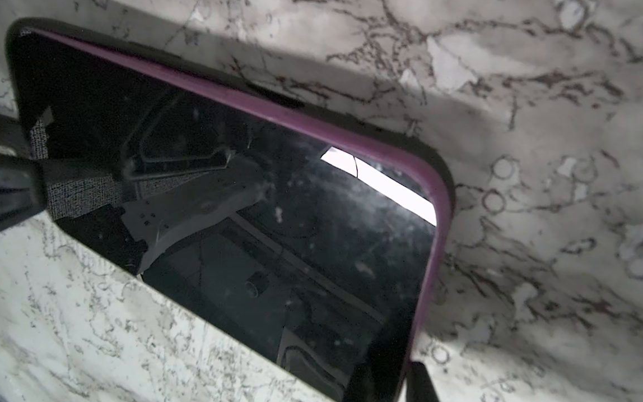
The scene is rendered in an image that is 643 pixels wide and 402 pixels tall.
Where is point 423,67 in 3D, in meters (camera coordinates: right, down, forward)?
(0.023, -0.029, 0.081)

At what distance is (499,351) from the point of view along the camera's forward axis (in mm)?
96

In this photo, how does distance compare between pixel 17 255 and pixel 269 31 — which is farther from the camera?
pixel 17 255

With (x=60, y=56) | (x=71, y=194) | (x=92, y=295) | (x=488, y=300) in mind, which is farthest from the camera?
(x=92, y=295)

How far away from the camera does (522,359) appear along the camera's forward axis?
0.305ft

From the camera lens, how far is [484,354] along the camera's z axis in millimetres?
98

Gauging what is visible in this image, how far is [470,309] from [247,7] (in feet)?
0.312

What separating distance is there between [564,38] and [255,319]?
0.367 feet

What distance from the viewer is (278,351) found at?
0.416 ft

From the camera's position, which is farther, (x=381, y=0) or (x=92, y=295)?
(x=92, y=295)

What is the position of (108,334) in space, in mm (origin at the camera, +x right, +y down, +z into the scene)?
(-96, 57, 203)

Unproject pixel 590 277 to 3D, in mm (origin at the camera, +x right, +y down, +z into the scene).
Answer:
(61, 17, 77)

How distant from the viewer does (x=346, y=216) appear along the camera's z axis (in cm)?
9.4

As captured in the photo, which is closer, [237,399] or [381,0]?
[381,0]

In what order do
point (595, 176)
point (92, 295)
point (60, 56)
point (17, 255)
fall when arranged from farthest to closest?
point (17, 255), point (92, 295), point (60, 56), point (595, 176)

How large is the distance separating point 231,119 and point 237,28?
0.94 inches

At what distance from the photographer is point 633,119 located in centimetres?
6.2

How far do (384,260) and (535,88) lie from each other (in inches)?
1.99

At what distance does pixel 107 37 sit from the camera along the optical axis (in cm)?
13.1

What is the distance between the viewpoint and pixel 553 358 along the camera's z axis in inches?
3.47

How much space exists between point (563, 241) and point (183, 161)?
10.4cm

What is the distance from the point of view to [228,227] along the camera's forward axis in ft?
0.389

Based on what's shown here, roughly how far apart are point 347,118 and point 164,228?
0.074m
